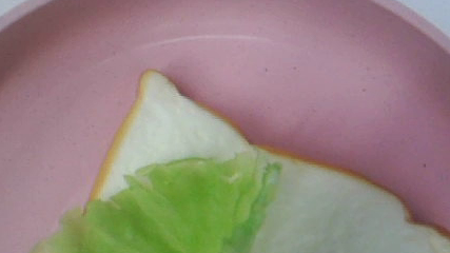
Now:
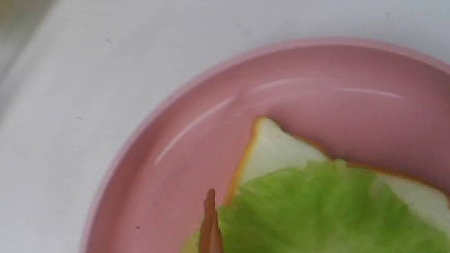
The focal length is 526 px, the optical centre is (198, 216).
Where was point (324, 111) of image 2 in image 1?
[242, 75]
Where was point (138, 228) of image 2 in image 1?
out of view
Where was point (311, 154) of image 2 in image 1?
[219, 132]
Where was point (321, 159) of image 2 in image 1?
[235, 142]
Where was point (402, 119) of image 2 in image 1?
[347, 95]
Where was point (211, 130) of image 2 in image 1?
[80, 88]
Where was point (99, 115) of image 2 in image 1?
out of view
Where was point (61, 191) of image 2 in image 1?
out of view
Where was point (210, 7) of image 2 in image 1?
out of view
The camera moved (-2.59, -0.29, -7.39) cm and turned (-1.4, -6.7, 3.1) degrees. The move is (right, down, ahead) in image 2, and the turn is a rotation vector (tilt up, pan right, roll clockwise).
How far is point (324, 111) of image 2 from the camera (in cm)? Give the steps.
Same point in image 1: (242, 75)
Lens distortion: small
Corrected for the turn = (242, 75) rotated by (1.4, 6.7, -3.1) degrees = (297, 55)
Parallax in y = 55 − 111 = -56 px
Pixels from centre = 55 − 216 = -161 px
Depth = (focal length × move down − pixels from centre × move ahead) / parallax = (526 × (-0.29) − (-161) × (-7.39)) / (-56) = (-152.54 − 1189.79) / (-56) = -1342.33 / (-56) = 24.0 cm
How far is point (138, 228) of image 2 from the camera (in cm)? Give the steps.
Same point in image 1: out of view, so can't triangulate
Depth ≈ 24.8 cm
